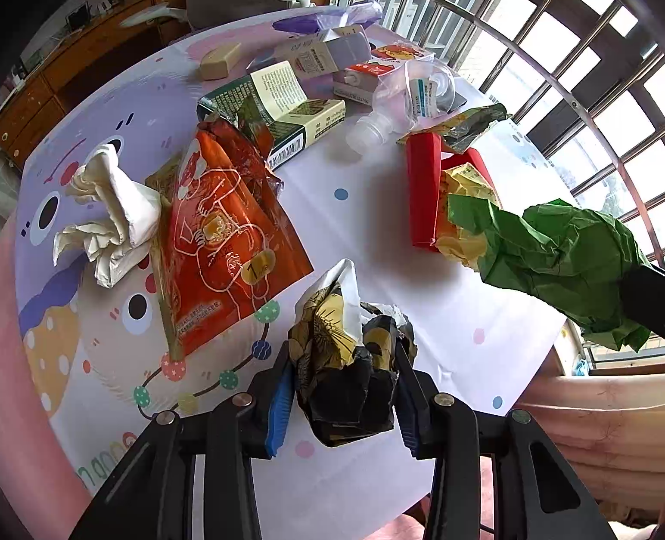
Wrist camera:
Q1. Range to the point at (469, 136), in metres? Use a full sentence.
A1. From the viewpoint of this photo, the point at (469, 136) is 0.169 metres away.

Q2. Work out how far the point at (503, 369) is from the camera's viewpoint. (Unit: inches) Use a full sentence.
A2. Along the camera's viewing axis, the point at (503, 369) is 6.6 inches out.

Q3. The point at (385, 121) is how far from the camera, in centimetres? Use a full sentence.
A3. The range from the camera to the point at (385, 121) is 19.6 centimetres.

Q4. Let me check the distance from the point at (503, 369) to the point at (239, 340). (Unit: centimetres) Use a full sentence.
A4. A straight line from the point at (503, 369) to the point at (239, 340) would be 19.6 centimetres long.

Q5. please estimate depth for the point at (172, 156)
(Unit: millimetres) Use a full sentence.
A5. The distance from the camera to the point at (172, 156) is 187 millimetres.

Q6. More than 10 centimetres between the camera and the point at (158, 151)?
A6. yep

